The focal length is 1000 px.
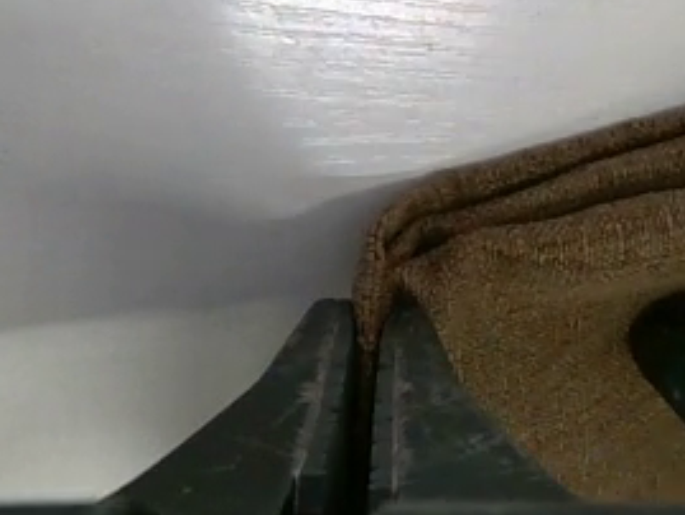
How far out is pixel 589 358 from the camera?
0.608 ft

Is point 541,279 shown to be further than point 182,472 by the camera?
Yes

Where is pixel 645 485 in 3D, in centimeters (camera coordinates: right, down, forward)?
(6.8, 5.1, 22.1)

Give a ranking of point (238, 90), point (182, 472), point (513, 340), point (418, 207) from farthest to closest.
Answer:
point (513, 340)
point (418, 207)
point (238, 90)
point (182, 472)

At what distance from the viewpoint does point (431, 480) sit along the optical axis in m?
0.082

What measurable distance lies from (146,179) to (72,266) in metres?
0.016

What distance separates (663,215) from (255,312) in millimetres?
68

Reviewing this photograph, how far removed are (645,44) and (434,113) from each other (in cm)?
3.6

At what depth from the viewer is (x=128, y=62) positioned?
124 millimetres

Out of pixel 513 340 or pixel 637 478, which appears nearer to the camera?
pixel 513 340

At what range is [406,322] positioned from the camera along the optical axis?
0.133 meters

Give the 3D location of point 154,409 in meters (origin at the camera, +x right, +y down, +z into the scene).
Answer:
(-0.029, 0.024, 0.161)

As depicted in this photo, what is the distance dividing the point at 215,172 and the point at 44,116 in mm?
24

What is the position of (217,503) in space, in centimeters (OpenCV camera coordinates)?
(-0.9, 1.9, 7.8)

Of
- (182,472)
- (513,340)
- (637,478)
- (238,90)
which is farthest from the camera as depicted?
(637,478)

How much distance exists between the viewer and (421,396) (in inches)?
4.09

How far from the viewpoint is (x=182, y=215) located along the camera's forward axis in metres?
0.140

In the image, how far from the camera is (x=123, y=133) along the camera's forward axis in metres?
0.130

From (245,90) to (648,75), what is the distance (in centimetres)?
6.5

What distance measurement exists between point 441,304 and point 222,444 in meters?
0.072

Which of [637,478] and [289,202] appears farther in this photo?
[637,478]

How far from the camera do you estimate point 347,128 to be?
0.141m

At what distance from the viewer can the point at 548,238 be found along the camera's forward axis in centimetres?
15.7
